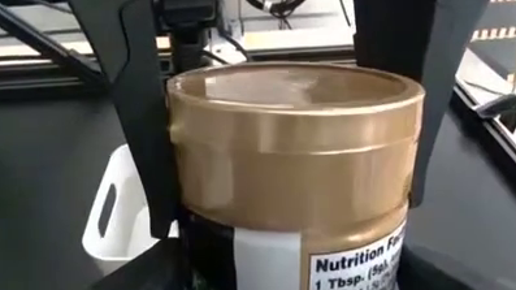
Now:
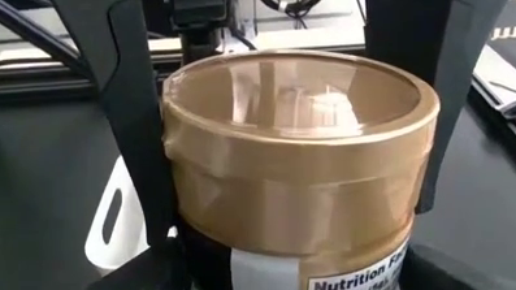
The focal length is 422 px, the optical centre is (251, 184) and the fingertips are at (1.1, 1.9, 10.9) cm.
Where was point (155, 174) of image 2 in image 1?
[159, 163]
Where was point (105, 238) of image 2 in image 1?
[101, 232]
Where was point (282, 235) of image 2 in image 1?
[283, 211]
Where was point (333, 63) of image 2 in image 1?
[327, 69]
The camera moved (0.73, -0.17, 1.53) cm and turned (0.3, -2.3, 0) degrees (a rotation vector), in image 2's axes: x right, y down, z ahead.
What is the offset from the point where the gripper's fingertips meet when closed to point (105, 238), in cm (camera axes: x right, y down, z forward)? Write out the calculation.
Same point in image 1: (101, 232)
Lens distortion: small
Without the rotation = (101, 232) rotated by (-0.3, 2.3, 0) degrees = (120, 234)
Disparity in x = 120 - 105 = 15 px
Pixels from centre = 120 - 251 = -131 px
Depth = (focal length * move right - pixels from centre * move ahead) / disparity = (422 * 0.73 - (-131) * 1.53) / 15 = (308.06 - (-200.43)) / 15 = 508.49 / 15 = 33.9 cm
Right of the camera = (x - centre x) * depth / focal length = (105 - 251) * 33.9 / 422 = -11.7 cm
Down from the camera = (y - centre y) * depth / focal length = (238 - 184) * 33.9 / 422 = 4.3 cm
Offset = (right, down, depth) - fingertips = (-11.7, 4.3, 33.9) - (1.1, 1.9, 10.9) = (-12.8, 2.4, 23.0) cm
Would the fingertips close on that exact spot? no
